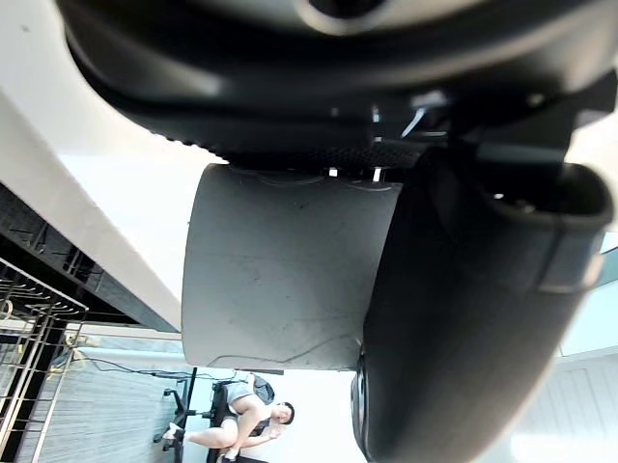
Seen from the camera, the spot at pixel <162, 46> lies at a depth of 42 mm.
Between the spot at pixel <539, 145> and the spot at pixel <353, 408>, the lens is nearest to the spot at pixel <539, 145>.
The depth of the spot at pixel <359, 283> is 78 mm.
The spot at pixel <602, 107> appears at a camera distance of 41 mm.
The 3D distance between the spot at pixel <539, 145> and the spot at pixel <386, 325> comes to 43 mm.
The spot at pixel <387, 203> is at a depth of 79 mm.
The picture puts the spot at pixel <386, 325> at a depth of 64 mm.
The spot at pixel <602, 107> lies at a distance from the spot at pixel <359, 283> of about 56 mm.
